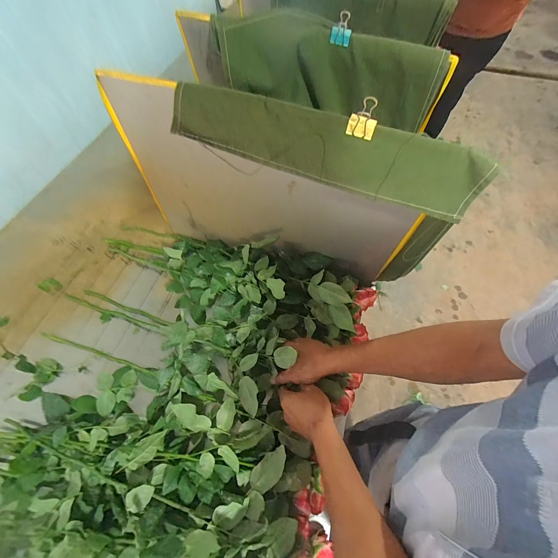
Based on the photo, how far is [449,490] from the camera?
10.22 inches

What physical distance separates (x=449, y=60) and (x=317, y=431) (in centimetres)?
61.4

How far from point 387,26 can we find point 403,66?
0.413m

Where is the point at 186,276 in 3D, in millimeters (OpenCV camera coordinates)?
(-215, -6, 635)

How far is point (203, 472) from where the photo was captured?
0.439 meters

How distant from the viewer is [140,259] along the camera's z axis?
26.79 inches

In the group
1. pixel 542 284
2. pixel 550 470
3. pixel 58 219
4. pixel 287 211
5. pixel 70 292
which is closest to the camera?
pixel 550 470

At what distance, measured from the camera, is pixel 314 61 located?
0.487 meters

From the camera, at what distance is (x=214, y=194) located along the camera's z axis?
0.537 meters

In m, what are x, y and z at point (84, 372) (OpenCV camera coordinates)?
(-0.397, 0.191, 0.555)

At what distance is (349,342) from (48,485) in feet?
1.902

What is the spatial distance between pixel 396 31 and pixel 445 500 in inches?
39.90

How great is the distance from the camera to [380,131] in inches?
13.09

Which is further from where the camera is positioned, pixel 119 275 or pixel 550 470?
pixel 119 275

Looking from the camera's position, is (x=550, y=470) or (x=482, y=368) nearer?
(x=550, y=470)

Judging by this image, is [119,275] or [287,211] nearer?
[287,211]

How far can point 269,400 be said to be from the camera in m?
0.542

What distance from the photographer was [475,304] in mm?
1418

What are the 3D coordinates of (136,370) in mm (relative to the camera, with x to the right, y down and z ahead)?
(-290, 187, 555)

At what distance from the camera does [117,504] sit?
42.9 centimetres

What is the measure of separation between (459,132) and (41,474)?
2787 mm

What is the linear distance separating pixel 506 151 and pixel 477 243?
3.206 ft

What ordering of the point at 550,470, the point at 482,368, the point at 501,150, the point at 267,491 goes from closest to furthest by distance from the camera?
the point at 550,470, the point at 482,368, the point at 267,491, the point at 501,150
